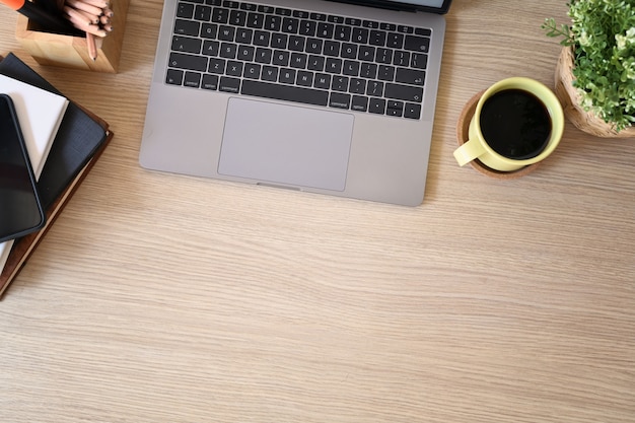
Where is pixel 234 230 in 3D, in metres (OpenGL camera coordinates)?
(-0.11, -0.03, -0.81)

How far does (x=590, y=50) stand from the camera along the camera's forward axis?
68 cm

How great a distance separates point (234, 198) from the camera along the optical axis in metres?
0.81

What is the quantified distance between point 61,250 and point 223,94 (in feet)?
0.98

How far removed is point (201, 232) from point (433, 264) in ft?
1.05

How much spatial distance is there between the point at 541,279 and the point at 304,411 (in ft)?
1.21

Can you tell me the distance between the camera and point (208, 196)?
808 millimetres

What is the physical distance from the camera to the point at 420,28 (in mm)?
824

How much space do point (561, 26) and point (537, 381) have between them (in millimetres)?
483

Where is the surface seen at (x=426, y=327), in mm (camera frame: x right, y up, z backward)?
(148, -157, -807)

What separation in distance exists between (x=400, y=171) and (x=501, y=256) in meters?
0.18

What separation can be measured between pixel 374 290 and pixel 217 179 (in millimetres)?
261

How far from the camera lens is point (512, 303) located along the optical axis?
0.82m

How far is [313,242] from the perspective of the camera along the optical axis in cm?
81

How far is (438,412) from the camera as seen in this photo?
80 cm

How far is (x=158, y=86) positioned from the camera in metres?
0.80

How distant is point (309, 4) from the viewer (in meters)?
0.82

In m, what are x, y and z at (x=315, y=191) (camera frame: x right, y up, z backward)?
(0.00, 0.03, -0.81)
